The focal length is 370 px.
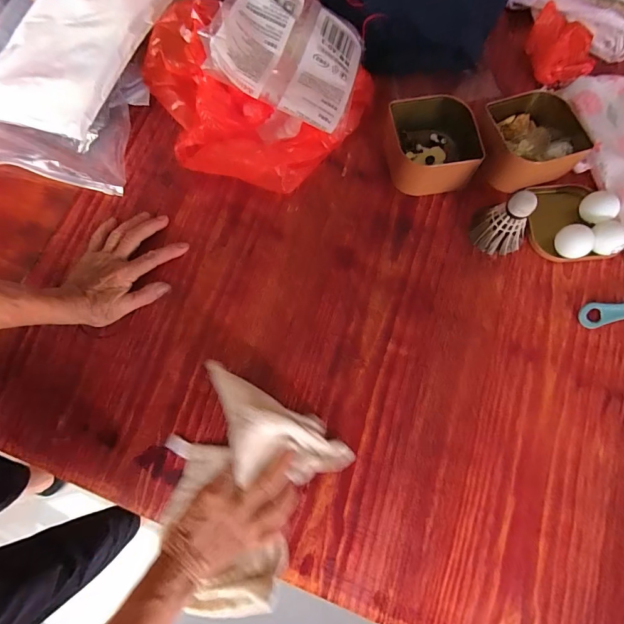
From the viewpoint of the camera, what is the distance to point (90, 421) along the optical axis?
0.432 m

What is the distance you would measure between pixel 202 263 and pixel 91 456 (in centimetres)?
25.1

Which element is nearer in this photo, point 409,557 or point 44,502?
point 409,557

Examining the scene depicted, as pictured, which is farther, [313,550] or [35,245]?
[35,245]

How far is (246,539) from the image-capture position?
1.186 feet

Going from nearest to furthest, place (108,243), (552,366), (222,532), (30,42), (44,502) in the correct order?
(222,532), (552,366), (108,243), (30,42), (44,502)

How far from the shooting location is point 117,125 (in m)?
0.515

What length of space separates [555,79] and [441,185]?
0.236 metres

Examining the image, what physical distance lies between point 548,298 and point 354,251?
0.240 m

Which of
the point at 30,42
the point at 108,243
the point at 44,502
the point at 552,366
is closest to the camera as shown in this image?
the point at 552,366

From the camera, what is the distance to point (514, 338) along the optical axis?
42.5 cm

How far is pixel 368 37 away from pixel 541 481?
0.596m

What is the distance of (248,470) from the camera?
1.198ft

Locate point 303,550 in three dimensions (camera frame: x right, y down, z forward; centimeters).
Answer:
(-0.8, 24.9, 39.2)

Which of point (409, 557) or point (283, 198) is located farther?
point (283, 198)

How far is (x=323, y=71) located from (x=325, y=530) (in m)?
0.518

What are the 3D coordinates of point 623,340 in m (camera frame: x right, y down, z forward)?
(0.362, 0.033, 0.420)

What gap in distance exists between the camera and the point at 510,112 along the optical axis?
46.2cm

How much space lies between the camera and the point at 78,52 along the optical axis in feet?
1.583

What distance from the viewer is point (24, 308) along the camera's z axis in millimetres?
372

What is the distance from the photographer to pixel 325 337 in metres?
0.441

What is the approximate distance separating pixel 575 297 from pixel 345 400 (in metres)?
0.303

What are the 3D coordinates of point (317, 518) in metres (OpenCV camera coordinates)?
(0.007, 0.220, 0.398)
